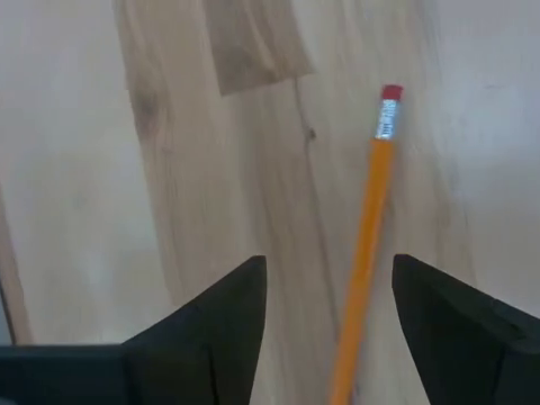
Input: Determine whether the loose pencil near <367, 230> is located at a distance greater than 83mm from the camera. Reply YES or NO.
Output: YES.
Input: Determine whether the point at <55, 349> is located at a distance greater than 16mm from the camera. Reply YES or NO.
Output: YES.
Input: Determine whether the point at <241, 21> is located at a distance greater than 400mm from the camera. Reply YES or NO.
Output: NO.
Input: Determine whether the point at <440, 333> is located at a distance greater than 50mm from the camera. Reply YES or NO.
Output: YES.
